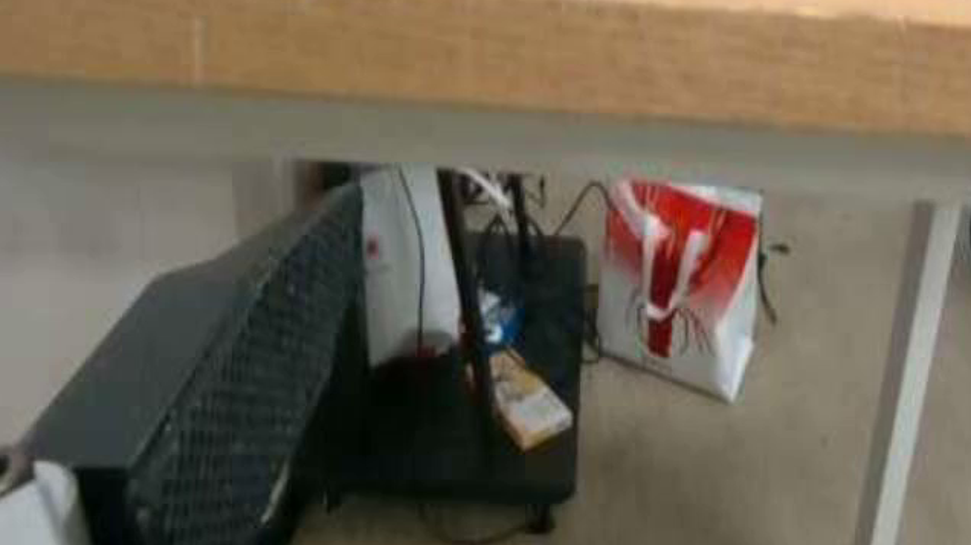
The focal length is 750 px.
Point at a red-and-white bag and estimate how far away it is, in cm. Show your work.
Pixel: (677, 283)
Edges: (600, 280), (756, 297)
Size in pixels = √((756 - 600)² + (297 - 280)²) = 157 px
Physical size ≈ 30.1 cm
Distance = focal length · physical size / size in pixels = 750 · 30.1 / 157 = 143.8 cm
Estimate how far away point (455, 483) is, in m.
1.078
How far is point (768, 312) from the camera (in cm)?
168.4
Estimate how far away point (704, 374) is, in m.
1.404
